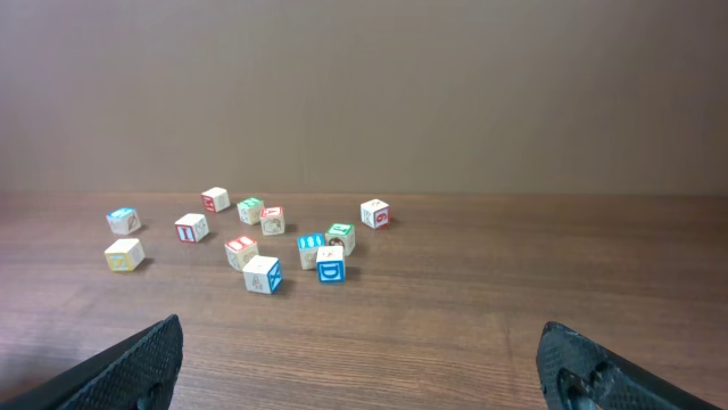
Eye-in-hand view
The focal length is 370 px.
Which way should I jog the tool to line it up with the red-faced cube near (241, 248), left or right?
left

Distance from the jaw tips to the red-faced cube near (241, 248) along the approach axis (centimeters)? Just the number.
30.3

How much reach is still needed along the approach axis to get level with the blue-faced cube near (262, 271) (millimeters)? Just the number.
257

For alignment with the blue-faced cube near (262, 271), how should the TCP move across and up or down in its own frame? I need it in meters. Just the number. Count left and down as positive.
(0.107, 0.159)

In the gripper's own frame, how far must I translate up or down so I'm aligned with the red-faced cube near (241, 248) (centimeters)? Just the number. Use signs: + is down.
15.9

